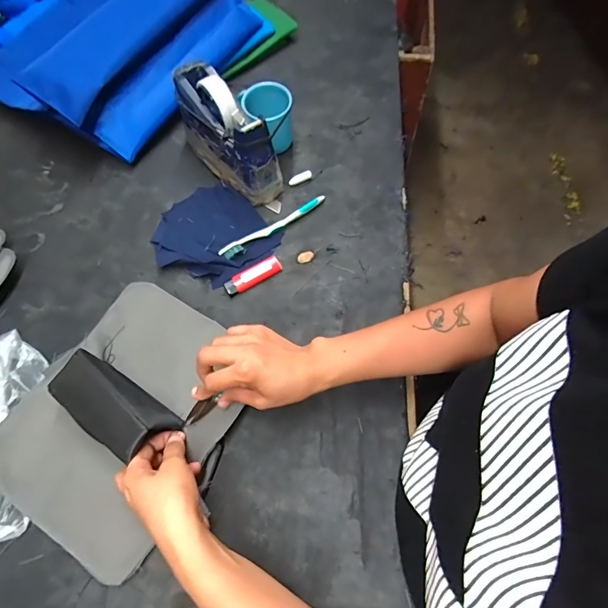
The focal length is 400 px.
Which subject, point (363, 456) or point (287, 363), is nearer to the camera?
point (287, 363)

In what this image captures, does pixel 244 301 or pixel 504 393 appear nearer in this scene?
pixel 504 393

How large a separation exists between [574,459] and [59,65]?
0.73 metres

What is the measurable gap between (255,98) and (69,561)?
63.2cm

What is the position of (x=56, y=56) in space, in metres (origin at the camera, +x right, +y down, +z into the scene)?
(-0.350, -0.350, 0.563)

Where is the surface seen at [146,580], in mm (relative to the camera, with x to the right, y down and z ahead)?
(-150, 264, 381)

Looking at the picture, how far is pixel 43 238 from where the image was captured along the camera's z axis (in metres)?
0.59

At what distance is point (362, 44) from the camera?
778 mm

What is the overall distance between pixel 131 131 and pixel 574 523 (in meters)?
0.70

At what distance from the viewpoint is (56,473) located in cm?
40.5

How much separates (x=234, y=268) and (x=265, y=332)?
17.0 cm

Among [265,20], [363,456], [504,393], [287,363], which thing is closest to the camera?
[504,393]

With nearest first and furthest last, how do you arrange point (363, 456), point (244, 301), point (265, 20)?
point (363, 456) → point (244, 301) → point (265, 20)

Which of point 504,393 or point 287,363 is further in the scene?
point 287,363

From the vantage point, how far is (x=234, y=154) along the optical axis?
0.55 meters

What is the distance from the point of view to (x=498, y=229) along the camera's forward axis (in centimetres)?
162.2

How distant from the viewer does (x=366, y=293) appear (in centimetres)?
53.3

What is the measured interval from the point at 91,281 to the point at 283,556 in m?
0.42

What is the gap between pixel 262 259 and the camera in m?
0.56

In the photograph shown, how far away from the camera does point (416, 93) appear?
1097mm

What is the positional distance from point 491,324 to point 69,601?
479 mm

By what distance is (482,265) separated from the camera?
4.962ft

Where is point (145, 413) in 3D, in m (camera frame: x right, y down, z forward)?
(-0.155, 0.107, 0.391)
